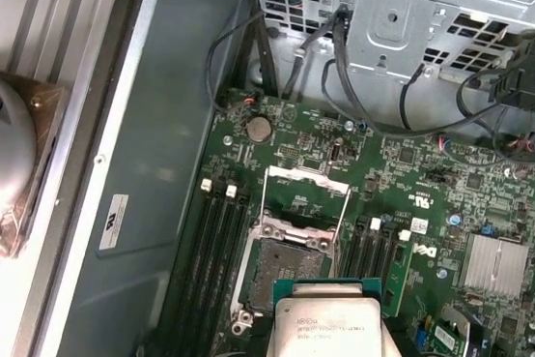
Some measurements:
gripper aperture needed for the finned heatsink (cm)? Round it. 5 centimeters
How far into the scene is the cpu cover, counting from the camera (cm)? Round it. 31 centimeters
